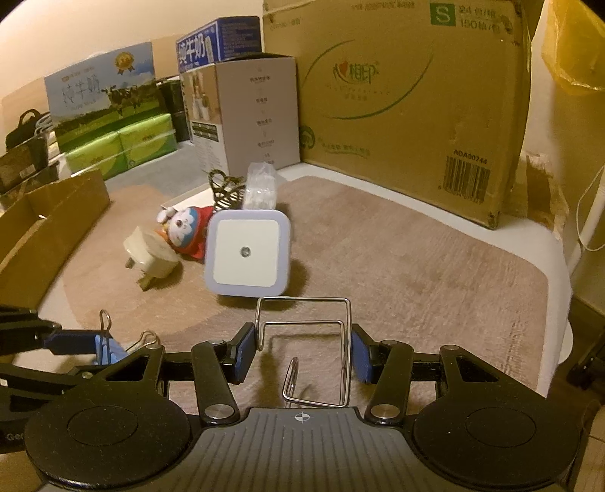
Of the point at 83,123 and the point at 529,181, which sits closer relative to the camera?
the point at 529,181

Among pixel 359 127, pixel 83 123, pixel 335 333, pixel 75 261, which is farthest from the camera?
pixel 83 123

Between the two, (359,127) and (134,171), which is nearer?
(359,127)

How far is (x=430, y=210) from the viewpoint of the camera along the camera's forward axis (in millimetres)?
311

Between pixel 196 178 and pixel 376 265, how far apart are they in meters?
0.332

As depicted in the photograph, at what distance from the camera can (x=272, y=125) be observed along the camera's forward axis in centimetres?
37.9

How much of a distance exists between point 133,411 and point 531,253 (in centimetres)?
35.1

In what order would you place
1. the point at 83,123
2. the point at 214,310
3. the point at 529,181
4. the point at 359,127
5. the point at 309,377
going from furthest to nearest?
the point at 83,123 → the point at 529,181 → the point at 359,127 → the point at 214,310 → the point at 309,377

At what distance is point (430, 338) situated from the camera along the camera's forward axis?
178 millimetres

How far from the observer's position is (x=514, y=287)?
202 millimetres

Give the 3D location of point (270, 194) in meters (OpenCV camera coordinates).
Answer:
(-0.027, -0.061, 0.249)

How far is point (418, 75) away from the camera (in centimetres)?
24.3

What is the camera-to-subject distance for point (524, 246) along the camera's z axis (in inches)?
9.79

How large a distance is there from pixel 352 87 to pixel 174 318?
33.3cm

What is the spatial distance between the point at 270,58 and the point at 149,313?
35.7 centimetres

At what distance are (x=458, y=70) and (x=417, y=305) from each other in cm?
24.1

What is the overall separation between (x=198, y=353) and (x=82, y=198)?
373mm

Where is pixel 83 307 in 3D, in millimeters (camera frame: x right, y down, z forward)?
(-208, 43, 209)

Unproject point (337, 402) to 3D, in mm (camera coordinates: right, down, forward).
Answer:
(20, 80, 146)

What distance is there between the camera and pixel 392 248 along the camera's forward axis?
0.852ft

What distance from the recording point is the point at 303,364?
6.75 inches

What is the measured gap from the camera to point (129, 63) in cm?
43.2

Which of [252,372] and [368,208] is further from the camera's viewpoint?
[368,208]
